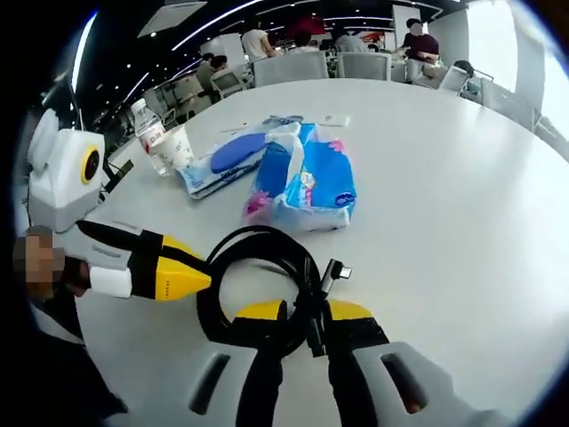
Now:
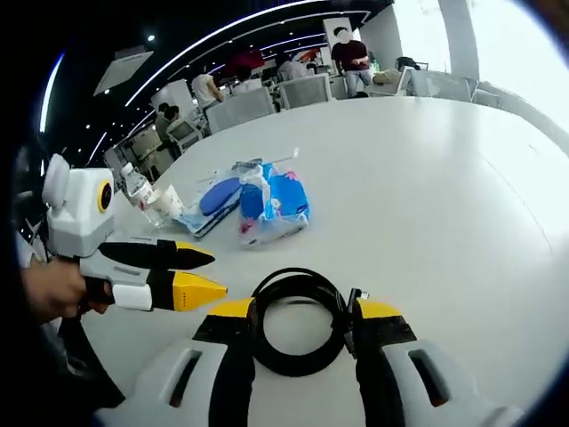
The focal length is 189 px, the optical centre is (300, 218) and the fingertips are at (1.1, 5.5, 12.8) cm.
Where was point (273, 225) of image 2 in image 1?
[295, 214]
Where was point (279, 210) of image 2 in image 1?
[310, 192]
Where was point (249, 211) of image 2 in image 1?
[266, 182]
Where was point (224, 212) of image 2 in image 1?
[236, 173]
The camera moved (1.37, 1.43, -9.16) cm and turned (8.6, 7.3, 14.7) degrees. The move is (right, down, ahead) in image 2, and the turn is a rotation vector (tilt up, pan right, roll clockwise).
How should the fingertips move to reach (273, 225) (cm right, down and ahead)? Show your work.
Match in image 1: (295, 214)
Lens distortion: small
With the camera's turn undone = (295, 214) rotated by (-8.6, -7.3, -14.7) degrees = (274, 247)
Parallax in y = 247 − 225 = 22 px
Pixels from centre = 247 − 218 = 29 px
Depth = (focal length × move down − pixels from centre × move ahead) ÷ parallax = (189 × 1.43 − 29 × (-9.16)) ÷ 22 = (270.27 − (-265.64)) ÷ 22 = 535.91 ÷ 22 = 24.4 cm
Right of the camera = (x − centre x) × depth ÷ focal length = (273 − 300) × 24.4 ÷ 189 = -3.5 cm
Down from the camera = (y − centre y) × depth ÷ focal length = (225 − 218) × 24.4 ÷ 189 = 0.9 cm
Offset = (right, down, depth) − fingertips = (-3.5, 0.9, 24.4) − (1.1, 5.5, 12.8) = (-4.6, -4.6, 11.6) cm
Between the fingers? no
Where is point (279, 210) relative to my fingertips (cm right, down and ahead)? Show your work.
Match in image 1: (310, 192)
Lens distortion: small
With the camera's turn undone = (310, 192) rotated by (-8.6, -7.3, -14.7) degrees = (283, 222)
Parallax in y = 222 − 210 = 12 px
Pixels from centre = 222 − 218 = 4 px
Depth = (focal length × move down − pixels from centre × move ahead) ÷ parallax = (189 × 1.43 − 4 × (-9.16)) ÷ 12 = (270.27 − (-36.64)) ÷ 12 = 306.91 ÷ 12 = 25.6 cm
Right of the camera = (x − centre x) × depth ÷ focal length = (279 − 300) × 25.6 ÷ 189 = -2.8 cm
Down from the camera = (y − centre y) × depth ÷ focal length = (210 − 218) × 25.6 ÷ 189 = -1.1 cm
Offset = (right, down, depth) − fingertips = (-2.8, -1.1, 25.6) − (1.1, 5.5, 12.8) = (-3.9, -6.6, 12.8) cm
Between the fingers? no
